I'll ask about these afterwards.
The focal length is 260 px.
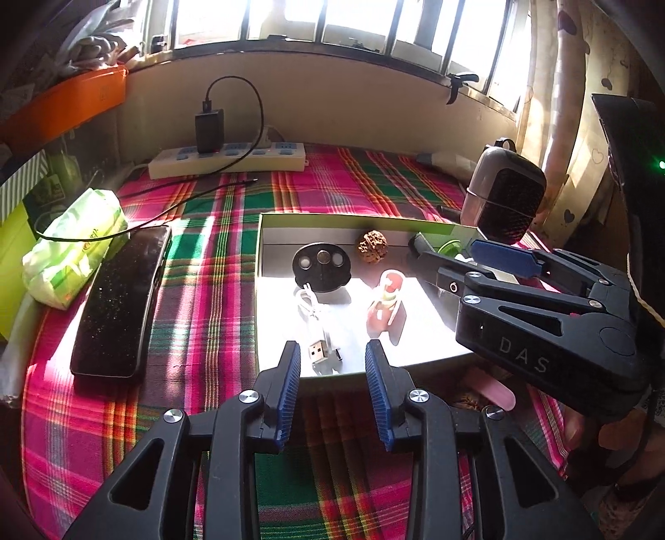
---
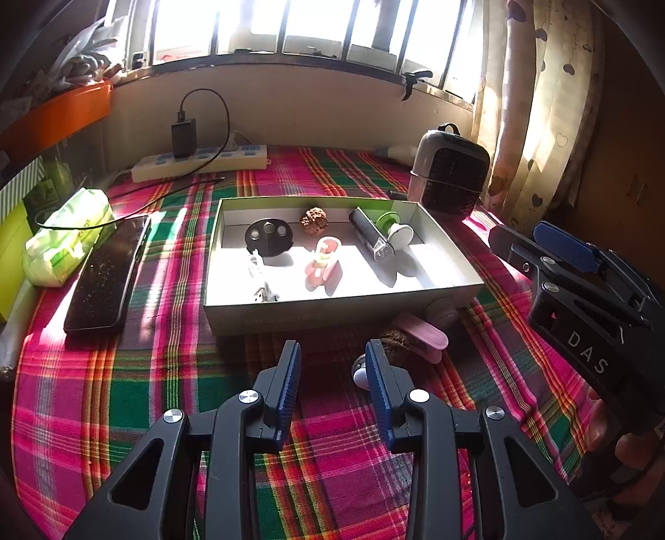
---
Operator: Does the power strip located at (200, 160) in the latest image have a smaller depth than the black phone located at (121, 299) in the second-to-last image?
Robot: no
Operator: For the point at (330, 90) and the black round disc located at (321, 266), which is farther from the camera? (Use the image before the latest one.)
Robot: point at (330, 90)
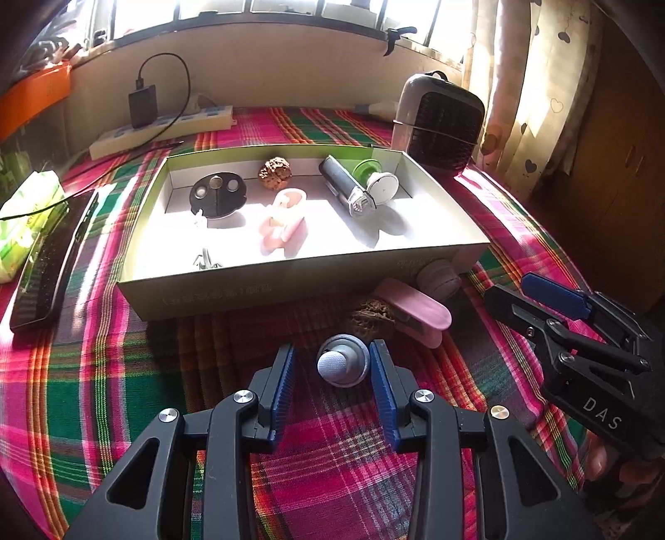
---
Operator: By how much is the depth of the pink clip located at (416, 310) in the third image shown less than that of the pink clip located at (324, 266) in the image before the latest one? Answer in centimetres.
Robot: 9.8
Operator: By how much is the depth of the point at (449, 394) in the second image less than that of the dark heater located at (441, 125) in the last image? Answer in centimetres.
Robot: 7.7
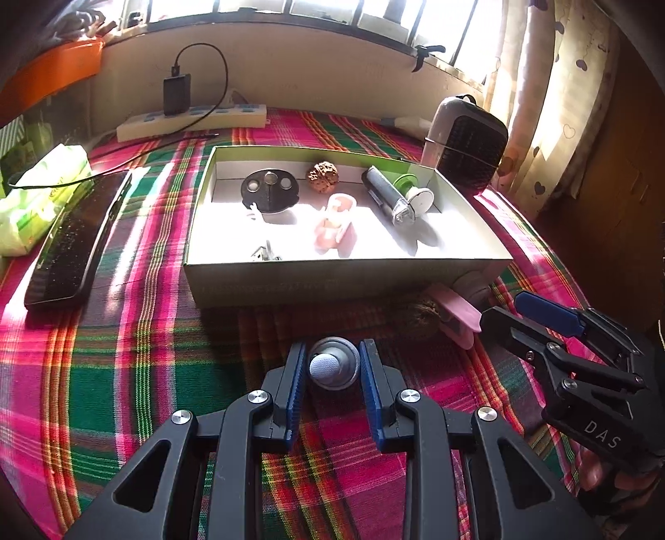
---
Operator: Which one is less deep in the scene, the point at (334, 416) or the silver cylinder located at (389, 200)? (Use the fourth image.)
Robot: point at (334, 416)
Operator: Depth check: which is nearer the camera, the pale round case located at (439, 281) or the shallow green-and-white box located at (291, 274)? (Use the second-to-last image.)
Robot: shallow green-and-white box
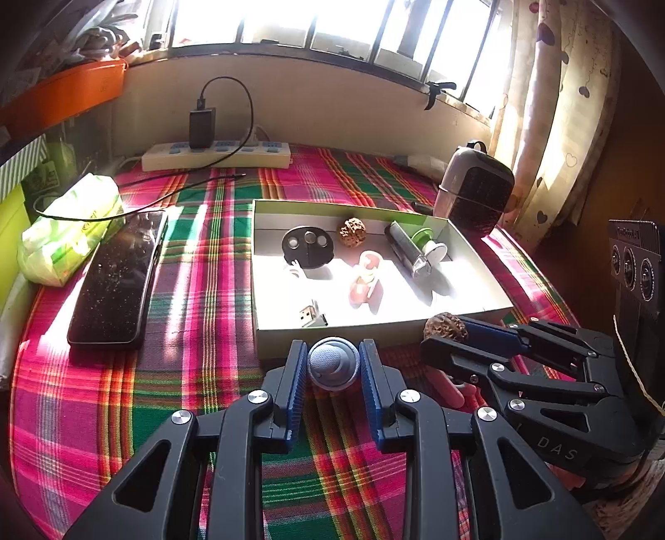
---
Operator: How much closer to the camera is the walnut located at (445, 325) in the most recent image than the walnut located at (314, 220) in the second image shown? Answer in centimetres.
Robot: 11.6
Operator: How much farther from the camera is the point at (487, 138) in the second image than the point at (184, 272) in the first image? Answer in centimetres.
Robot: 26.1
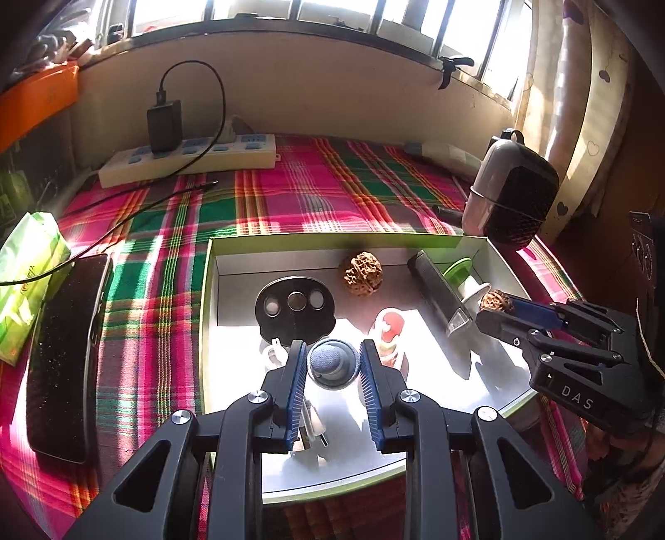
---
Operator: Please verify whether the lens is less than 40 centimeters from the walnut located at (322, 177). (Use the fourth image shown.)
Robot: yes
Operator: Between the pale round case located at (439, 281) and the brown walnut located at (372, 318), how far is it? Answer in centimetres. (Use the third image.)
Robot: 5.6
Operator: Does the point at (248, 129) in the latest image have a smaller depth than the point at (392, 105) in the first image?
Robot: yes
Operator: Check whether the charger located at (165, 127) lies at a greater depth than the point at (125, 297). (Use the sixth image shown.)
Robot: yes
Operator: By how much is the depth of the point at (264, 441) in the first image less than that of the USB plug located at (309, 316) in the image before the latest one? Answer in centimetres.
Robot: 11.8
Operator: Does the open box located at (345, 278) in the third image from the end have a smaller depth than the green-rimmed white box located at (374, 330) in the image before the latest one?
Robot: yes
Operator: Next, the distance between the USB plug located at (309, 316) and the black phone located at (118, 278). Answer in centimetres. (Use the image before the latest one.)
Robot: 16.7
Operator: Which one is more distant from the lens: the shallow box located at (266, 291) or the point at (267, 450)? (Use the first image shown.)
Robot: shallow box located at (266, 291)
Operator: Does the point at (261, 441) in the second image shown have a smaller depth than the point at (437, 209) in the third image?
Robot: yes
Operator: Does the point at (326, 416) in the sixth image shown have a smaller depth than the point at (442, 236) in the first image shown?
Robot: yes
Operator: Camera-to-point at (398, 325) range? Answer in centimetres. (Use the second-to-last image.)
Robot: 16.7
